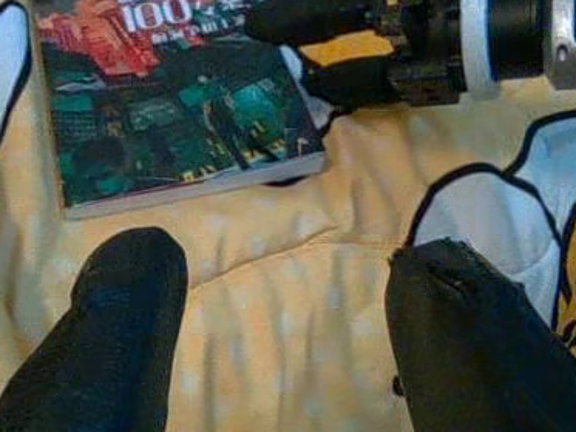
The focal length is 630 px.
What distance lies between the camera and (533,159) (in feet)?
1.257

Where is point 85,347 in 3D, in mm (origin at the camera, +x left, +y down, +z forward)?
(23, 15, 70)

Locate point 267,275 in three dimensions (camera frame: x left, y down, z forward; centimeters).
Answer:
(1.1, 3.0, 31.3)

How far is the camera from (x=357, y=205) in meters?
0.343

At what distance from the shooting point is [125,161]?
0.324 m

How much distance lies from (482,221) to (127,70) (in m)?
0.221

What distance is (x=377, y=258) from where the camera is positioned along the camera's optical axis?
33.8cm

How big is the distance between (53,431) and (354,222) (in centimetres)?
28.7

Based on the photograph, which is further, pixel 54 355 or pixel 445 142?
pixel 445 142

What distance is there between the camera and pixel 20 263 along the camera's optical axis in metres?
0.282

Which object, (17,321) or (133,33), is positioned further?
(133,33)

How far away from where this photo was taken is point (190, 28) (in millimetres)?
382

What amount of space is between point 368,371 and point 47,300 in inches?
6.44

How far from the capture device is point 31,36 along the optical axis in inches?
14.34

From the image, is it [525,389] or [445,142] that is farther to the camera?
[445,142]

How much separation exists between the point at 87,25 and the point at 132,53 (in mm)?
38

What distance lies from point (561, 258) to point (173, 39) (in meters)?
0.264

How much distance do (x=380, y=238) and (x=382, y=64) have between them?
0.299ft

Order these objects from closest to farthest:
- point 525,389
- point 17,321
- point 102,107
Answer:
1. point 525,389
2. point 17,321
3. point 102,107

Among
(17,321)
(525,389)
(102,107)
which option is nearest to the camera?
(525,389)

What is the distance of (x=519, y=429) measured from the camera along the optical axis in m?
0.066

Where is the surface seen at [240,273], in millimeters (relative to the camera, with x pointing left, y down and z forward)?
(24, 29, 309)

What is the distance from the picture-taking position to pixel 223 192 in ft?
1.071
